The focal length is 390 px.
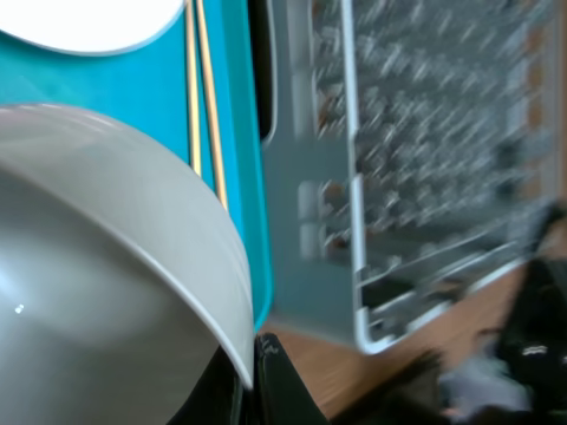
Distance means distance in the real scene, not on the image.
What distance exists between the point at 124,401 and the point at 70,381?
0.023 meters

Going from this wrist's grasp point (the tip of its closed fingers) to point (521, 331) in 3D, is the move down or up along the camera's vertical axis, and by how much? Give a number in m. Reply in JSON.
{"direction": "down", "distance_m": 0.046}

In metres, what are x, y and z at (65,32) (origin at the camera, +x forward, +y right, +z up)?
(0.213, -0.127, 0.105)

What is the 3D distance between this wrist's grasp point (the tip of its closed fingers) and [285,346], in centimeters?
29.3

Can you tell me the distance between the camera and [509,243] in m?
0.596

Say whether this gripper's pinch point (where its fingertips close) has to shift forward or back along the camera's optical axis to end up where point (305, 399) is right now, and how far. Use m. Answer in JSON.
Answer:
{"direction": "back", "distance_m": 0.033}

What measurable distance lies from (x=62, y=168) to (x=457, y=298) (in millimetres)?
403

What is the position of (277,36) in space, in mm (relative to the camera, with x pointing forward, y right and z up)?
(297, -6, 137)

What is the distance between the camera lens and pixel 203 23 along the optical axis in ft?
0.950

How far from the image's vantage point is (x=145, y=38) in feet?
0.789

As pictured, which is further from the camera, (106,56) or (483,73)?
(483,73)

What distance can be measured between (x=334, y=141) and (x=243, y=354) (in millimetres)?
224

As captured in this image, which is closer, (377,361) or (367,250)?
(367,250)

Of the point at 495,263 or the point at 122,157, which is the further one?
the point at 495,263

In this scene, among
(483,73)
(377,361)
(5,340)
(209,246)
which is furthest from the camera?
(483,73)

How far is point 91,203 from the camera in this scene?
0.065 metres

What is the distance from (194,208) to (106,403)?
0.304 ft

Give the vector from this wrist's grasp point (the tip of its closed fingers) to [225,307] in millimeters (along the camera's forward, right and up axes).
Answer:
(-19, -3, 15)

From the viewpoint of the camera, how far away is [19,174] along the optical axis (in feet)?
0.201

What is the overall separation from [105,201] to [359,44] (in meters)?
0.392

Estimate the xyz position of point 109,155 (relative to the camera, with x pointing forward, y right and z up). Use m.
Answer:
(0.080, -0.038, 0.012)

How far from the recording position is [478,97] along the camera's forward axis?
58.2 cm

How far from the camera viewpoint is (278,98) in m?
0.305

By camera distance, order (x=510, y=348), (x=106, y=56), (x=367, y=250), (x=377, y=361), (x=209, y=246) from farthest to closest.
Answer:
(x=377, y=361)
(x=367, y=250)
(x=510, y=348)
(x=106, y=56)
(x=209, y=246)

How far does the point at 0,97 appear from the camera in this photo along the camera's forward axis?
0.668 feet

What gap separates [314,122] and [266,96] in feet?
0.168

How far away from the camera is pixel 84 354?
0.140 metres
